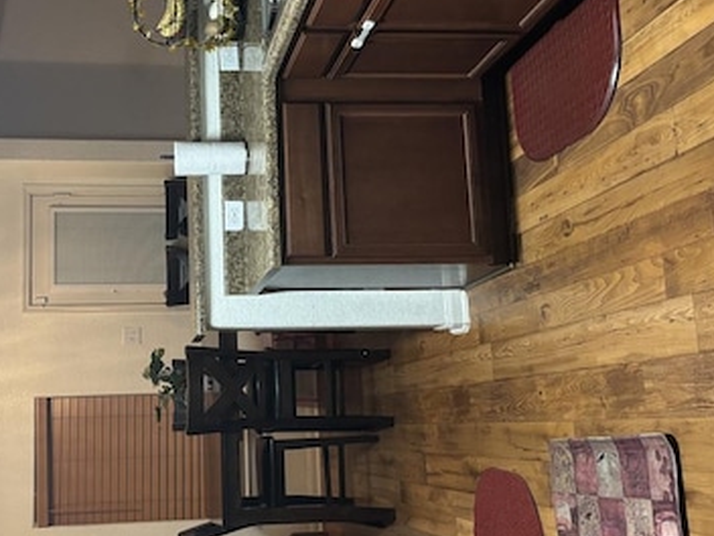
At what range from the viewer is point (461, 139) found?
9.89 feet

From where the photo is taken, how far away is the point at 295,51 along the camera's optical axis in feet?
8.45

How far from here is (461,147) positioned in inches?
119

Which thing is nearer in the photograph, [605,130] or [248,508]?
[605,130]

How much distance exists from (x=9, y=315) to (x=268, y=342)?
1.41 m

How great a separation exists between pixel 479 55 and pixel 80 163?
2.92 meters

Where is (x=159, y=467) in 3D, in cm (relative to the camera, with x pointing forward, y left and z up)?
(506, 105, -106)

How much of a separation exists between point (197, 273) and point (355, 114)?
1029mm

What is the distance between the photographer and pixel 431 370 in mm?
3759

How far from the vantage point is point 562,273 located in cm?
278

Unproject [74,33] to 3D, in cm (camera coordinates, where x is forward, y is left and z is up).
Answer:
(498, 150, 125)

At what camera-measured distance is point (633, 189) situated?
2405 millimetres

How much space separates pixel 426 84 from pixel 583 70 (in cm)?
51

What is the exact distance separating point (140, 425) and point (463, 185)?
9.04 feet

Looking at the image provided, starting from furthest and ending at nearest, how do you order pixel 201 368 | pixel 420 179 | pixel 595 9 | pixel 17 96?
pixel 17 96 → pixel 201 368 → pixel 420 179 → pixel 595 9

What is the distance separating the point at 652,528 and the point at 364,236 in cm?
114

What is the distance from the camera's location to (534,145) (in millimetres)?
2884

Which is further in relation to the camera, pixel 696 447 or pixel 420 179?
pixel 420 179

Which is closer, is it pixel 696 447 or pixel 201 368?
pixel 696 447

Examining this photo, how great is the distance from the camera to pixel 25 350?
5.01 metres

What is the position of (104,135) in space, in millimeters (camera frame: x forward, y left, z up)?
(5061, 1353, 714)

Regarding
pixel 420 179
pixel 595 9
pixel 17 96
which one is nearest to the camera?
pixel 595 9

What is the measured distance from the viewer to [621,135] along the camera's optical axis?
8.08 feet
